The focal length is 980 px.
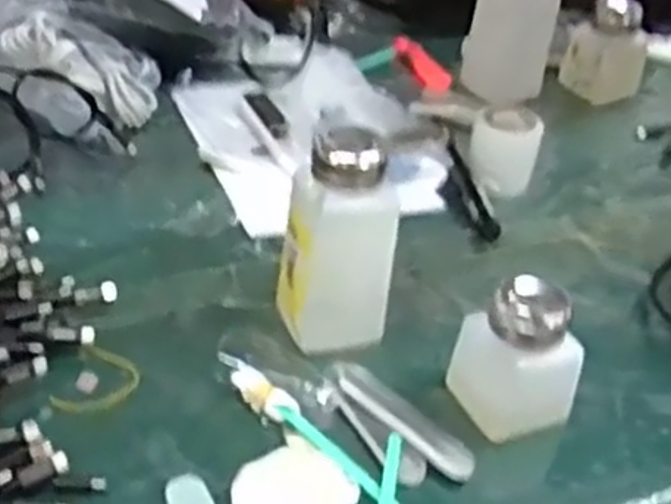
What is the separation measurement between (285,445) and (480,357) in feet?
0.372

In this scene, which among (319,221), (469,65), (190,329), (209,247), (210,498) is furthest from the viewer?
(469,65)

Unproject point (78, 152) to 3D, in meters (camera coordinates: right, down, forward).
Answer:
(-0.198, -0.077, 0.749)

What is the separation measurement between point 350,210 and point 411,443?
0.126 meters

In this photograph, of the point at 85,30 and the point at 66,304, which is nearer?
the point at 66,304

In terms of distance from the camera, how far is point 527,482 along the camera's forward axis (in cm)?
51.2

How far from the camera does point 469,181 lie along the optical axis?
28.90 inches

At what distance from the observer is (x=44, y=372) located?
20.69 inches

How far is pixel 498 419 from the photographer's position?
52.5 centimetres

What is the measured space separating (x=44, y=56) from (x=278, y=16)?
0.275 m

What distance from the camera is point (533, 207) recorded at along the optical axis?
750 millimetres

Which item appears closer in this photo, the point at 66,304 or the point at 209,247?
the point at 66,304

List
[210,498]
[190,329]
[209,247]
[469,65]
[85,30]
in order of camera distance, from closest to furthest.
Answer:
[210,498]
[190,329]
[209,247]
[85,30]
[469,65]

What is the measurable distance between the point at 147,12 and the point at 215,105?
9.5cm

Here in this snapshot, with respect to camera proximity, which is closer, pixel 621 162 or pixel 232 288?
pixel 232 288

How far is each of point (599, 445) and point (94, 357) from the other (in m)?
0.284

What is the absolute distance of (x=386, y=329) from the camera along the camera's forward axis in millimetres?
598

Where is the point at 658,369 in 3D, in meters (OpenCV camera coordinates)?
(0.192, 0.070, 0.592)

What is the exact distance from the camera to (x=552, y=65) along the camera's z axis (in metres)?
0.924

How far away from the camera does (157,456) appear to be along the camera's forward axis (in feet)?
1.630

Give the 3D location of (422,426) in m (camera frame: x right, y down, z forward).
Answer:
(0.046, 0.093, 0.522)

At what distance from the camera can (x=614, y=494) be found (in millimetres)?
512

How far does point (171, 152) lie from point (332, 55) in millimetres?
203
